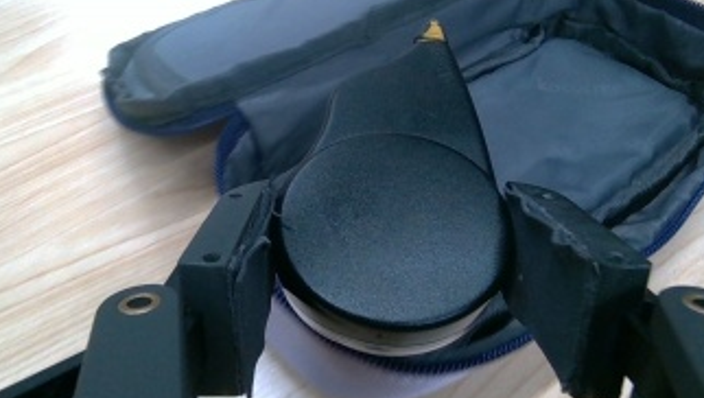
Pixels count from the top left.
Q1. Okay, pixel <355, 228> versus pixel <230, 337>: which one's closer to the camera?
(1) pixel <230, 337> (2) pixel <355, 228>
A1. (1)

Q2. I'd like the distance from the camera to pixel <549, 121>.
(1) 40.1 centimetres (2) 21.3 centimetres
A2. (2)

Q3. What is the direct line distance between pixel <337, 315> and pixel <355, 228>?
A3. 1.8 centimetres

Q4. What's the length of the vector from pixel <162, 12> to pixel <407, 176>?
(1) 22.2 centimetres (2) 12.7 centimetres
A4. (1)

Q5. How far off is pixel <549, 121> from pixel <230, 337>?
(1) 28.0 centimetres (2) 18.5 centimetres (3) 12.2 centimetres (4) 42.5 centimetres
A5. (2)

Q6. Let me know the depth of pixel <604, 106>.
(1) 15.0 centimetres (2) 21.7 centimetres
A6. (2)

